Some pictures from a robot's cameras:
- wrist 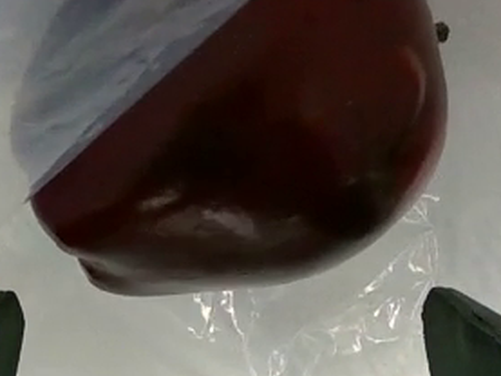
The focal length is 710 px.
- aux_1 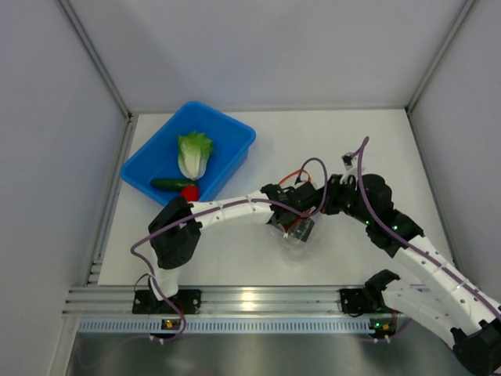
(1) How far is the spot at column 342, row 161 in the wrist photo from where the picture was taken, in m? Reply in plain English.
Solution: 0.143 metres.
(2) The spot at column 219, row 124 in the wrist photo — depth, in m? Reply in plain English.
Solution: It's about 0.143 metres away.
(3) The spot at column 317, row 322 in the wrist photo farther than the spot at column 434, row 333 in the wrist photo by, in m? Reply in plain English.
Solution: Roughly 0.077 metres farther from the camera.
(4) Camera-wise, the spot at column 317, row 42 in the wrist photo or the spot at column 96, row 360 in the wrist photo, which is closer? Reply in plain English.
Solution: It's the spot at column 317, row 42 in the wrist photo.
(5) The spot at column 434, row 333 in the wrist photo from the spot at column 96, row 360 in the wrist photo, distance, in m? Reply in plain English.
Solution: My estimate is 0.120 metres.
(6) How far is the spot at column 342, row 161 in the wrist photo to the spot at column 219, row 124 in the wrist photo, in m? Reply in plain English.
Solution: Estimated: 0.026 metres.
